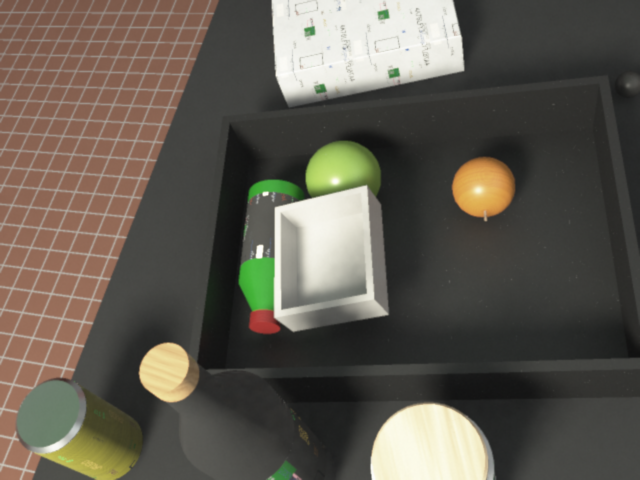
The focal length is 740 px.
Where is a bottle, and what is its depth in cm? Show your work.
Position in the image: (263, 250)
Edges: (251, 329), (279, 180)
Size in the image = sqrt((279 - 251)^2 + (329 - 180)^2) = 152 px
Real size: about 15.9 cm
Distance = focal length * real size / size in the image = 740 * 15.9 / 152 = 77.4 cm
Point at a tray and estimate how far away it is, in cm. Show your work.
Position in the image: (330, 260)
Edges: (323, 196), (332, 324)
Size in the image = sqrt((332 - 323)^2 + (324 - 196)^2) = 128 px
Real size: about 12.1 cm
Distance = focal length * real size / size in the image = 740 * 12.1 / 128 = 70.0 cm
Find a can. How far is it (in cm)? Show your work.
Position in the image: (78, 430)
Edges: (63, 464), (97, 396)
Size in the image = sqrt((97 - 63)^2 + (464 - 396)^2) = 76 px
Real size: about 6.3 cm
Distance = focal length * real size / size in the image = 740 * 6.3 / 76 = 61.3 cm
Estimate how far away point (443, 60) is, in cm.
84.8
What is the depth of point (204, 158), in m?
0.891
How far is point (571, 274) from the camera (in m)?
0.713
